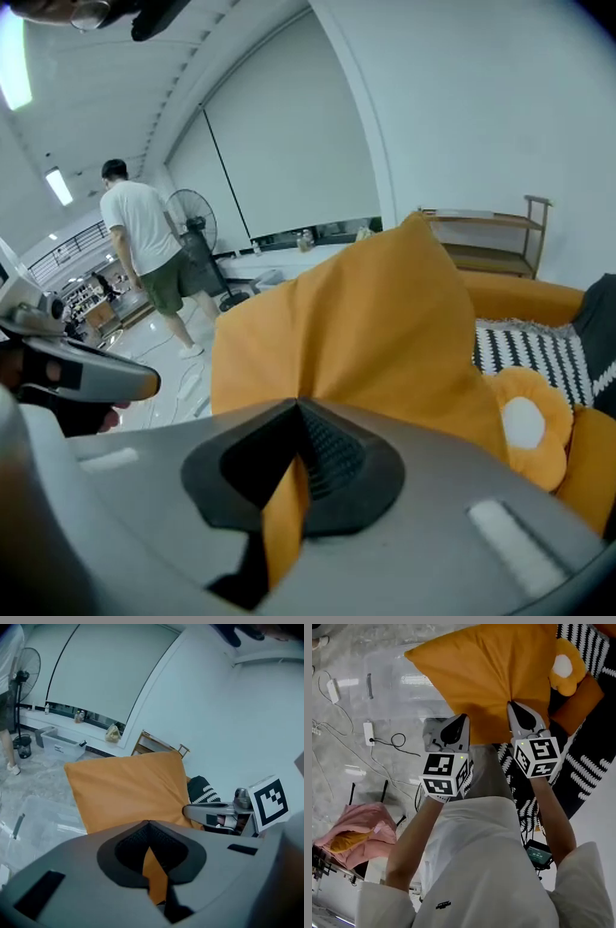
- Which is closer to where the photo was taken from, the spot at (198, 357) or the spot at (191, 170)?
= spot at (198, 357)
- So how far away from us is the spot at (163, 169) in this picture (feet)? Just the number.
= 7.8
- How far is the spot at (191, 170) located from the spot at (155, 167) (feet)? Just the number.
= 3.9
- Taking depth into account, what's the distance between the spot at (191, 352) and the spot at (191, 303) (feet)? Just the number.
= 5.3
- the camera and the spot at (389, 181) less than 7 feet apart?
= yes
